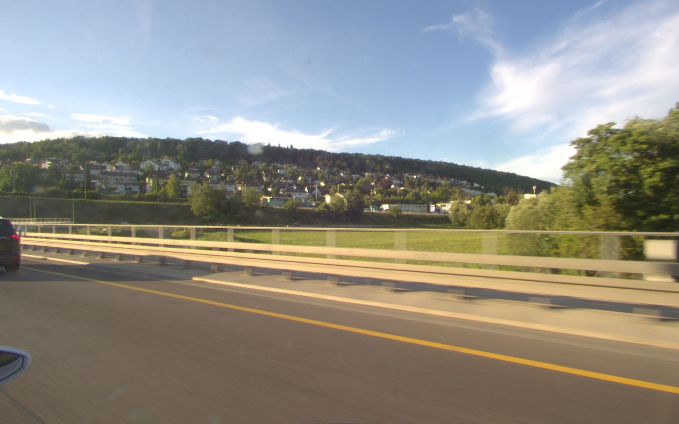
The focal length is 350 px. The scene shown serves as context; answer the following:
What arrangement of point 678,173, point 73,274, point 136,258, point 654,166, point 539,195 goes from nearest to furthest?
1. point 73,274
2. point 136,258
3. point 654,166
4. point 678,173
5. point 539,195

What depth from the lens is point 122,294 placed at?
23.7 feet

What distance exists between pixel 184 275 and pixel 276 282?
2962 mm

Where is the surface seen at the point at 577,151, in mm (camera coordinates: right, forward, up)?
(27884, 40709, 7623)

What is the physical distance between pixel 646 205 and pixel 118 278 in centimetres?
4343

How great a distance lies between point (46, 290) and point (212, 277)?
338 centimetres

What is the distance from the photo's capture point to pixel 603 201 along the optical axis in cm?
3148

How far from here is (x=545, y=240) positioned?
3837cm

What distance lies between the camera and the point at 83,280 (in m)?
8.77

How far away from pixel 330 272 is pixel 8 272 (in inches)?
373

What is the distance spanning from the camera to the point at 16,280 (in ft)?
29.2

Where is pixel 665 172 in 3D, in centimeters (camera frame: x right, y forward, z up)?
(3221, 3432, 439)

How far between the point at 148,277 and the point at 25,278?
309 centimetres

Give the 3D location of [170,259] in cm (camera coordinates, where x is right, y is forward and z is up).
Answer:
(-607, 1241, -139)

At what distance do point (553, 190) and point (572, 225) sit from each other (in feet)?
36.0

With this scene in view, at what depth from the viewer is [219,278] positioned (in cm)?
885

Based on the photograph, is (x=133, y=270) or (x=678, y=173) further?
(x=678, y=173)

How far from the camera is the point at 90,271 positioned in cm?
1041

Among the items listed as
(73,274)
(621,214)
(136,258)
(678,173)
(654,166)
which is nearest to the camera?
(73,274)

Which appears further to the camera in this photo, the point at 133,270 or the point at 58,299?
the point at 133,270

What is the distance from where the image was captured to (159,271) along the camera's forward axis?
33.0ft

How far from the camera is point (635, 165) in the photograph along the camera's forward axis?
34.0 meters

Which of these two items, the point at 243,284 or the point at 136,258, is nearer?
the point at 243,284
